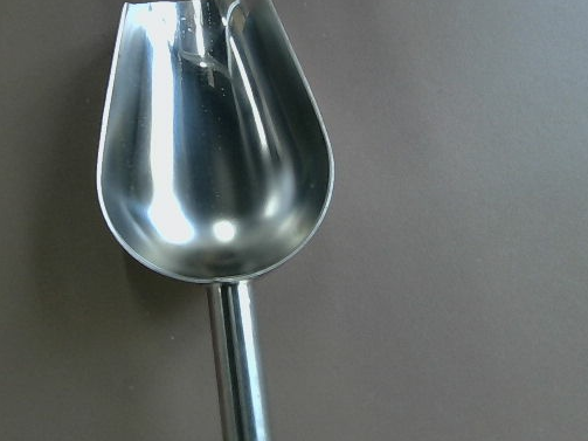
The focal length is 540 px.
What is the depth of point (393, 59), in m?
0.272
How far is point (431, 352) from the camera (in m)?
0.244
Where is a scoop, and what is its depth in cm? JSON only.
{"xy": [215, 162], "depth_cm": 24.3}
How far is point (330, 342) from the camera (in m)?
0.246
